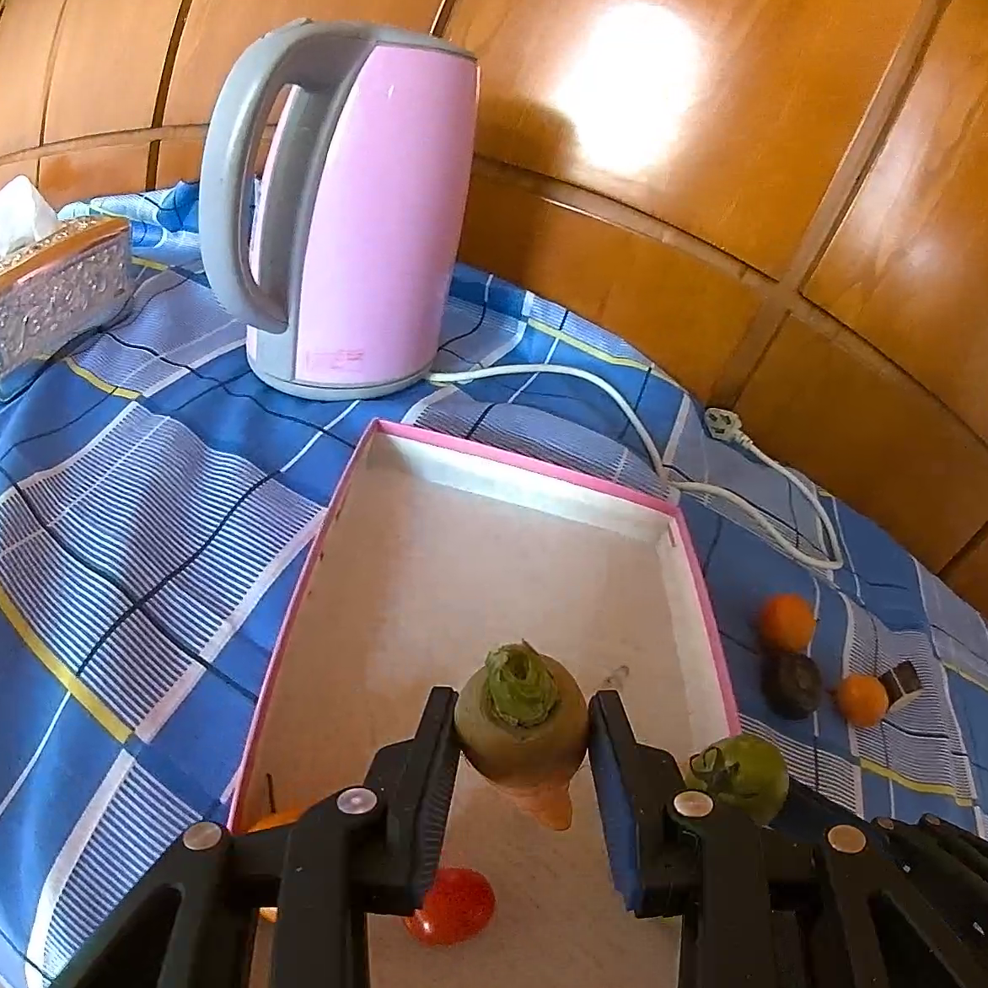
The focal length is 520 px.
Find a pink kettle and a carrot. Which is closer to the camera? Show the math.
Pink kettle: pixel (340, 285), depth: about 25.2 cm
Carrot: pixel (518, 711), depth: about 9.5 cm
Depths: 9.5 < 25.2
Closer to the camera: carrot
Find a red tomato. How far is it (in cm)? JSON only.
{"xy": [458, 905], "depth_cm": 13.2}
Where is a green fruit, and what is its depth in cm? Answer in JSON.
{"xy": [743, 772], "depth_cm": 13.1}
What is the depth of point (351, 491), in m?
0.238
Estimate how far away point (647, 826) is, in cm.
7.3
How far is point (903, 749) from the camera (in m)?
0.280
